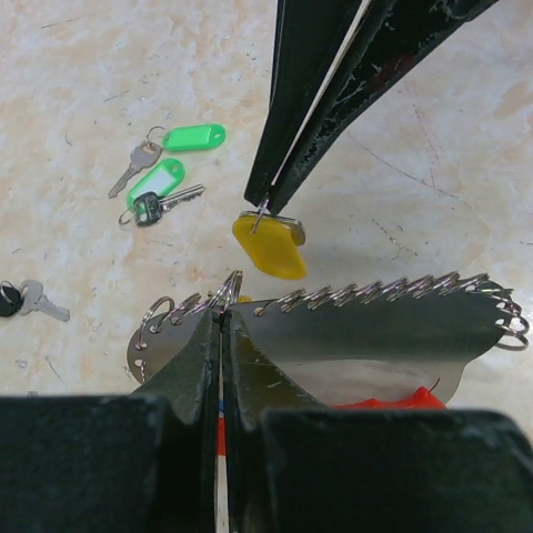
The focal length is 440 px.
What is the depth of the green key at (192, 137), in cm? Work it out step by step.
Physical size ≈ 4.8 cm
Edge pixels: (163, 140), (226, 135)
Size in pixels = √((226 - 163)² + (140 - 135)²) = 63 px
Distance = focal length × physical size / size in pixels = 440 × 4.8 / 63 = 33.5 cm
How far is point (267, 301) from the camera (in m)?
0.162
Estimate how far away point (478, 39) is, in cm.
27.3
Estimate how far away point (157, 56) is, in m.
0.370
